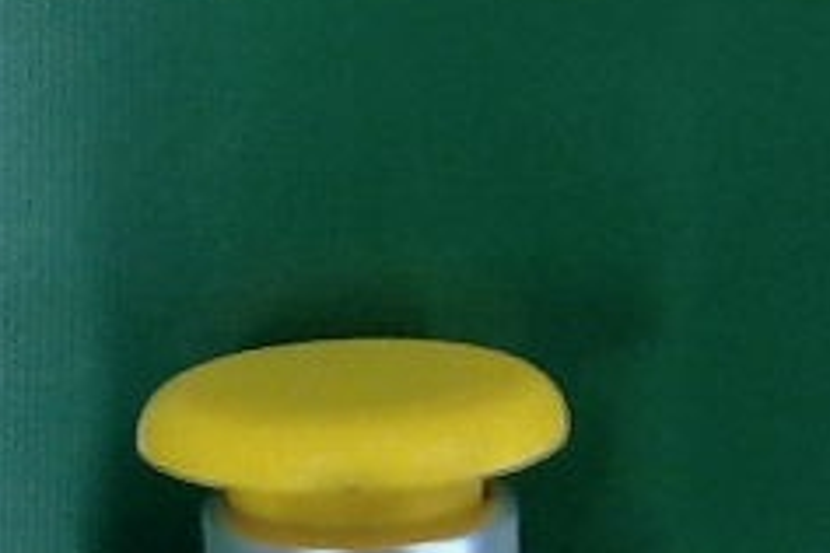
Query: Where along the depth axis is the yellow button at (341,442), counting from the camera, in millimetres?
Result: around 148 millimetres
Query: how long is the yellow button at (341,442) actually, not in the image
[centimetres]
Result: around 4.0 centimetres
